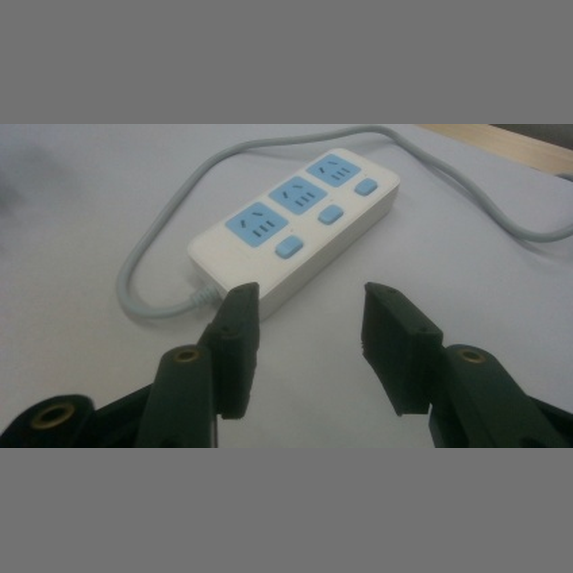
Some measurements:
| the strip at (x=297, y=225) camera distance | 207 mm |
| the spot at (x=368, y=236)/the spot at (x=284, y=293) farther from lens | the spot at (x=368, y=236) |
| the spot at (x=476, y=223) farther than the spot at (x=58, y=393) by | 66 mm |
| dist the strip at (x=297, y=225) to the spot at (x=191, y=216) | 108 mm |
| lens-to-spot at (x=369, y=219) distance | 229 mm |
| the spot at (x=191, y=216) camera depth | 259 mm |
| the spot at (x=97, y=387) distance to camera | 178 mm |
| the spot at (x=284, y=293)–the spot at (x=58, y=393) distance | 151 mm |
